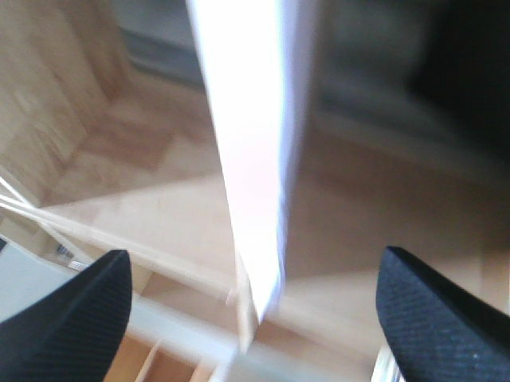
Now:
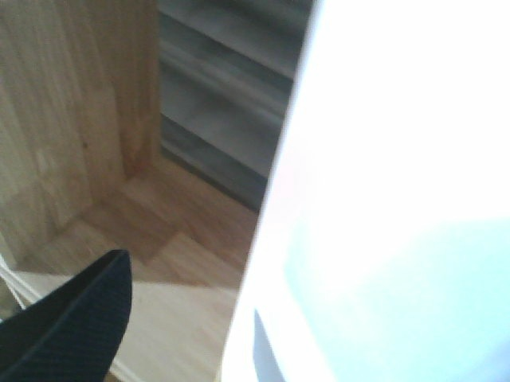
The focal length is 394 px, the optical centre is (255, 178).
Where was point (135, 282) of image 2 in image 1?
[150, 191]
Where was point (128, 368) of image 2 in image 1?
[166, 253]
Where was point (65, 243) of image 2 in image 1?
[76, 174]
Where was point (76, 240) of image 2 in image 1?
[84, 169]
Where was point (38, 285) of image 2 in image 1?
[66, 213]
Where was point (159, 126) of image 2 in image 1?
[123, 41]
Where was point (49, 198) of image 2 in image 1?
[44, 136]
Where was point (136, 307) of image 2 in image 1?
[157, 208]
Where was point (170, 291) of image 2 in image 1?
[183, 188]
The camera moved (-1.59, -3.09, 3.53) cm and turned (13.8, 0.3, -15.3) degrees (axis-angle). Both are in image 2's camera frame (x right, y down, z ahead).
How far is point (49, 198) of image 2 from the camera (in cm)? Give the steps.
Match in image 1: (44, 136)
Lens distortion: small
Without the rotation = (44, 136) rotated by (-13.8, -0.3, 15.3) degrees = (50, 176)
Shift in y = 176 - 198 = -22 px
Pixels from centre = 176 - 178 = -2 px
Depth = (focal length × move down - pixels from centre × move ahead) / shift = (394 × (-3.09) - (-2) × 3.53) / (-22) = (-1217.46 - (-7.06)) / (-22) = -1210.4 / (-22) = 55.0 cm
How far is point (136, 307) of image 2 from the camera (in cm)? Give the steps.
Match in image 1: (157, 208)
Lens distortion: small
Without the rotation = (157, 208) rotated by (-13.8, -0.3, 15.3) degrees = (133, 277)
Shift in y = 277 - 307 = -30 px
Pixels from centre = 277 - 178 = 99 px
Depth = (focal length × move down - pixels from centre × move ahead) / shift = (394 × (-3.09) - 99 × 3.53) / (-30) = (-1217.46 - 349.47) / (-30) = -1566.93 / (-30) = 52.2 cm
